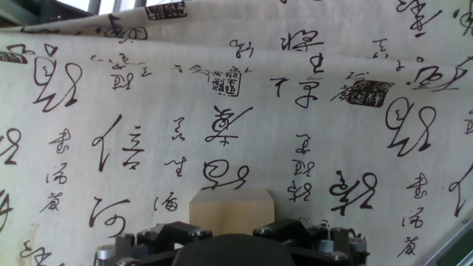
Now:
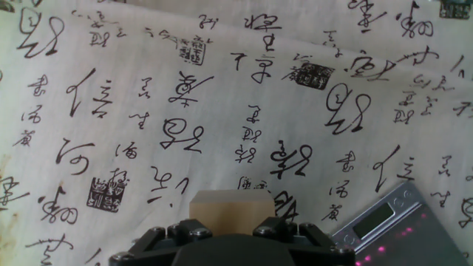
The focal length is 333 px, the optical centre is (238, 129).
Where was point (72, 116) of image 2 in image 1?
[101, 171]
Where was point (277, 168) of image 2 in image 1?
[339, 203]
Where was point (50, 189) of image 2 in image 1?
[87, 257]
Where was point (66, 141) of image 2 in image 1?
[97, 200]
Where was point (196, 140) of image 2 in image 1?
[242, 181]
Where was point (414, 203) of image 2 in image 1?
out of view
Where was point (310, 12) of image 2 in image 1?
[353, 21]
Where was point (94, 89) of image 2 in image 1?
[122, 138]
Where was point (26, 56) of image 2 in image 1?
[44, 110]
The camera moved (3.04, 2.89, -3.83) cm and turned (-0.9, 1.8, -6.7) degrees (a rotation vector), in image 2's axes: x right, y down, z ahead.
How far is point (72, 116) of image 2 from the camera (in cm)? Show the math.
Same point in image 1: (101, 171)
Lens distortion: small
Without the rotation = (101, 171) rotated by (0.9, -1.8, 6.7) degrees = (85, 149)
Parallax in y = 149 − 116 = 33 px
Pixels from centre = 149 − 129 = 20 px
Depth = (focal length × move down − pixels from centre × move ahead) ÷ parallax = (333 × 2.89 − 20 × (-3.83)) ÷ 33 = (962.37 − (-76.6)) ÷ 33 = 1038.97 ÷ 33 = 31.5 cm
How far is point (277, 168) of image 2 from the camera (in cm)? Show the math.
Same point in image 1: (339, 203)
Lens distortion: small
Without the rotation = (339, 203) rotated by (0.9, -1.8, 6.7) degrees = (318, 207)
Parallax in x = 318 − 277 = 41 px
Pixels from centre = 318 − 238 = 80 px
Depth = (focal length × move right − pixels from centre × move ahead) ÷ parallax = (333 × 3.04 − 80 × (-3.83)) ÷ 41 = (1012.32 − (-306.4)) ÷ 41 = 1318.72 ÷ 41 = 32.2 cm
